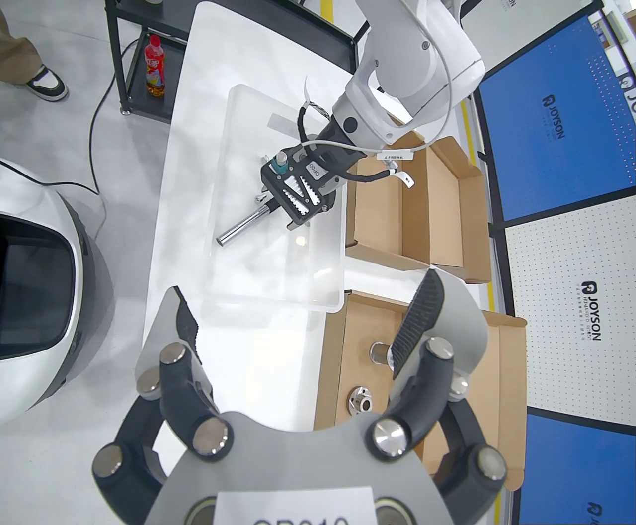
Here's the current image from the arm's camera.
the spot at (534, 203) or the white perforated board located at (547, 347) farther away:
The spot at (534, 203).
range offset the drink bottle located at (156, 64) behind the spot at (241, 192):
38 centimetres.
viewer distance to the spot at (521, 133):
119 centimetres.
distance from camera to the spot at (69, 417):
68 centimetres.
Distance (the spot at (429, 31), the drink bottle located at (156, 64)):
98 centimetres.
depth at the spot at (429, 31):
18 centimetres.
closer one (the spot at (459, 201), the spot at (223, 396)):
The spot at (223, 396).
